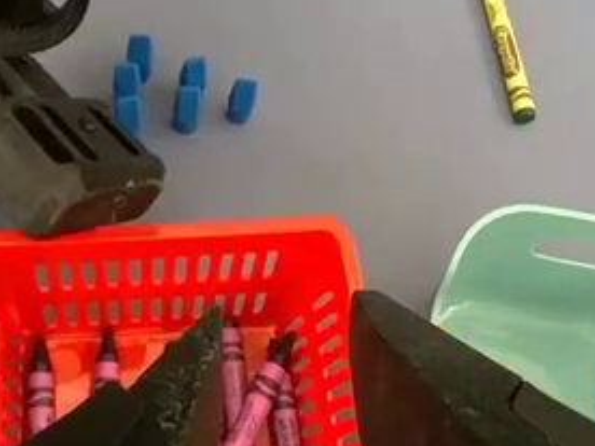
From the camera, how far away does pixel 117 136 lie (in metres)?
0.20

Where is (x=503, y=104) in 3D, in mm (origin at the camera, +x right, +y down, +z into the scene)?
(89, -52, 319)

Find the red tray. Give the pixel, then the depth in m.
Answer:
(154, 276), 0.212 m

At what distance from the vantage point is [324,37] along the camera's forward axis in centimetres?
31.5

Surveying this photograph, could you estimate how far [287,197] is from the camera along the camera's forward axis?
0.28 meters

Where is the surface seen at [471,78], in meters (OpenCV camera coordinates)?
(0.076, -0.065, 0.322)

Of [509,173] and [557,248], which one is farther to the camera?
[509,173]

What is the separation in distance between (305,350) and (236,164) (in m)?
0.09

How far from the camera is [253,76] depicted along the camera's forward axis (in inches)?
11.72

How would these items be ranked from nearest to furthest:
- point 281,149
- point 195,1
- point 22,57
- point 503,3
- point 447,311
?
point 22,57, point 447,311, point 281,149, point 195,1, point 503,3

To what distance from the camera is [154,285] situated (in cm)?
21.5

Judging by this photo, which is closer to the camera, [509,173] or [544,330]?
[544,330]

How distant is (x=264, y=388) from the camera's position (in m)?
0.23

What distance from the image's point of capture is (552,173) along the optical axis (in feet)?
1.01

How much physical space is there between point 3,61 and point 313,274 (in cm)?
11.4

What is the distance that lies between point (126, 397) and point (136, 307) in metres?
0.16

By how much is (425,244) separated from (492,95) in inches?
3.32

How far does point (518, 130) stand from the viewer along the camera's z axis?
1.033 ft
